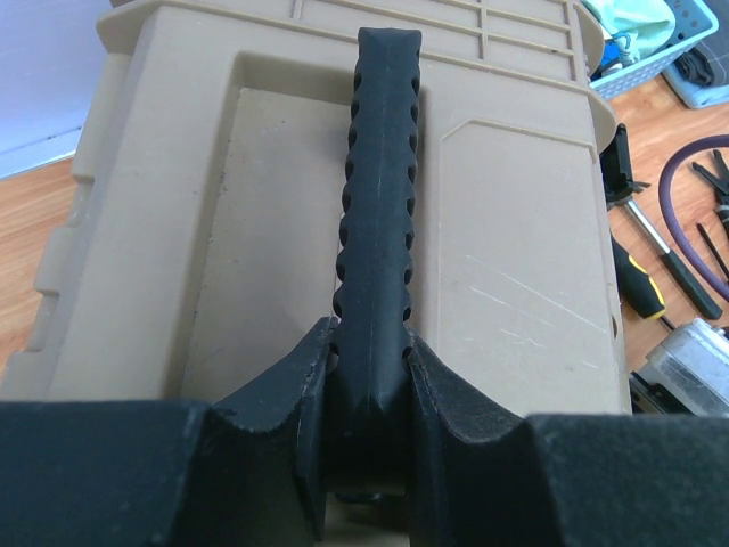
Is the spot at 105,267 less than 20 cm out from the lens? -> Yes.
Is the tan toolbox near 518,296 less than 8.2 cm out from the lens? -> No.
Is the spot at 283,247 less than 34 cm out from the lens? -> Yes.
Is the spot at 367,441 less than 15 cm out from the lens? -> Yes.
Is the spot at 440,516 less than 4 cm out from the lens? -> No.
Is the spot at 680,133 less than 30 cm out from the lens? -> No.
